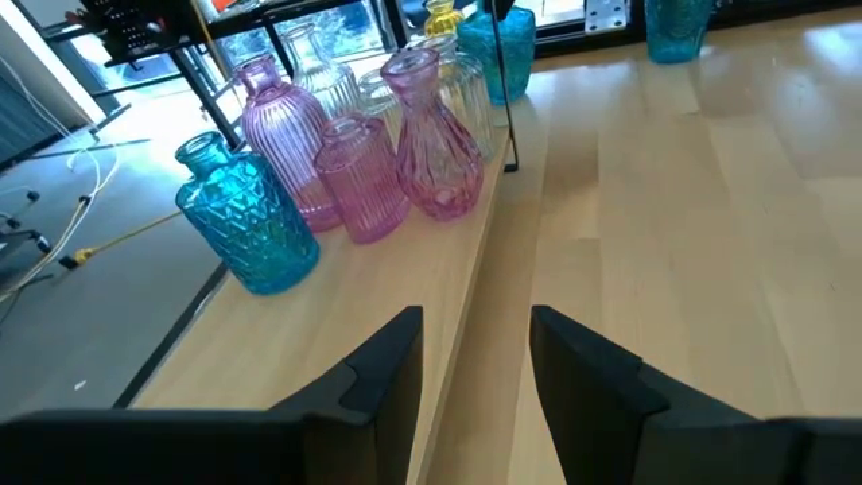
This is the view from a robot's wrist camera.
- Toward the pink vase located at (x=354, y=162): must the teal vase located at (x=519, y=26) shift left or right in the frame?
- Left.
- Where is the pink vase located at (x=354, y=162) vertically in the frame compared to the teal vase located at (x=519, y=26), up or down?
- Down.
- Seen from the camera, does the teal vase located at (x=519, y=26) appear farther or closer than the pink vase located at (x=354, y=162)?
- Farther.
